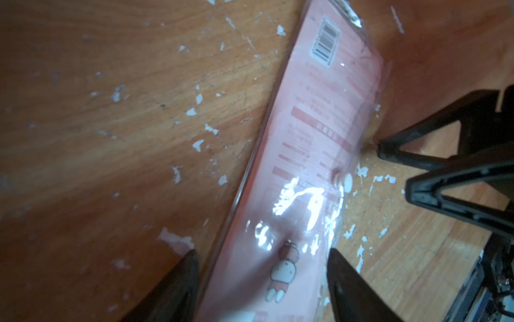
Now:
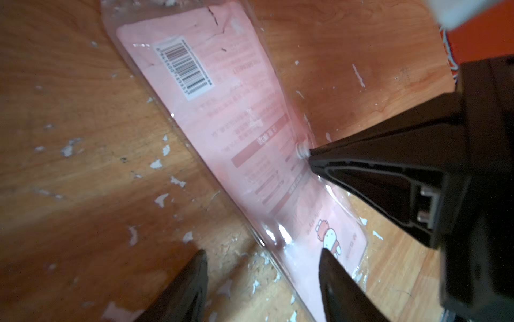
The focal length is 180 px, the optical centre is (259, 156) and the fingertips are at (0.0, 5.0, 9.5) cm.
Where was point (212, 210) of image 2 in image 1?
[243, 157]
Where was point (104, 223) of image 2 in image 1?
[152, 162]
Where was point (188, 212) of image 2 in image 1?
[222, 157]
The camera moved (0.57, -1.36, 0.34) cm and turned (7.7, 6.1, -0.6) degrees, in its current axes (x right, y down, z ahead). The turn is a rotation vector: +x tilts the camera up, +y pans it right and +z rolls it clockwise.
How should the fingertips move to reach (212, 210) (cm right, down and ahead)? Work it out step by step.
Match in image 1: (243, 157)
Lens distortion: small, but non-square pixels can throw off triangulation
Depth ≈ 10.3 cm
Right of the camera ≈ -2.7 cm
Down from the camera ≈ 2.9 cm
Offset = (right, down, depth) - fingertips = (-2.7, 2.9, 10.3) - (0.0, 5.0, 9.5) = (-2.7, -2.1, 0.8) cm
Between the fingers? no
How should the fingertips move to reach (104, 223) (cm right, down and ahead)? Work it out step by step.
Match in image 1: (152, 162)
Lens distortion: small, but non-square pixels can throw off triangulation
Depth ≈ 7.9 cm
Right of the camera ≈ -6.8 cm
Down from the camera ≈ 2.7 cm
Offset = (right, down, depth) - fingertips = (-6.8, 2.7, 7.9) - (0.0, 5.0, 9.5) = (-6.8, -2.3, -1.6) cm
Between the fingers? no
